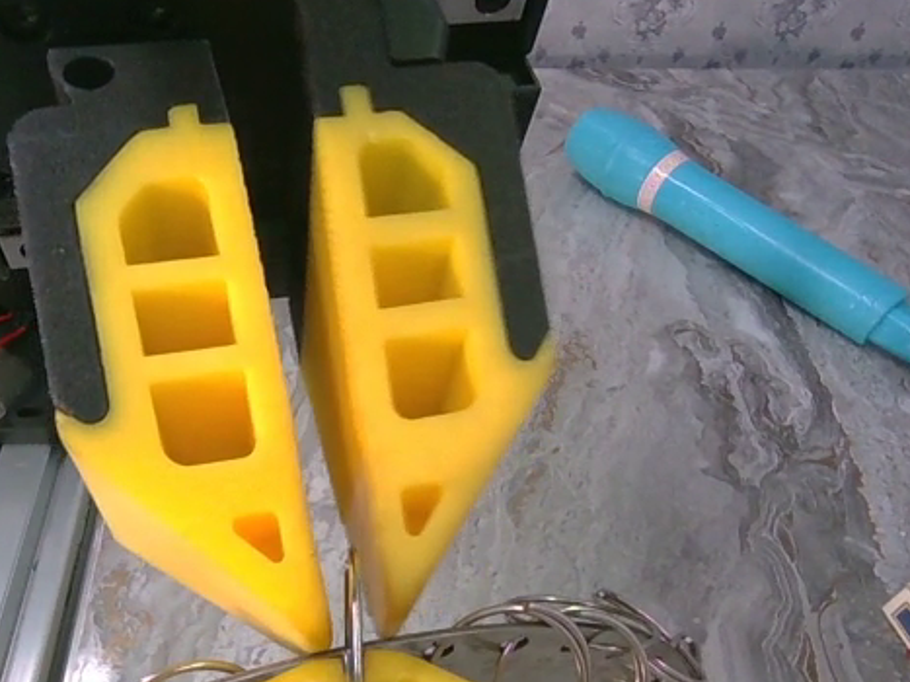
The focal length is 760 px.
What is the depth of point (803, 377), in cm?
36.3
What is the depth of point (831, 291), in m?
0.370
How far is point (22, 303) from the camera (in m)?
0.358
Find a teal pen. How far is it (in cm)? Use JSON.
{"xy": [614, 152], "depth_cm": 43.8}
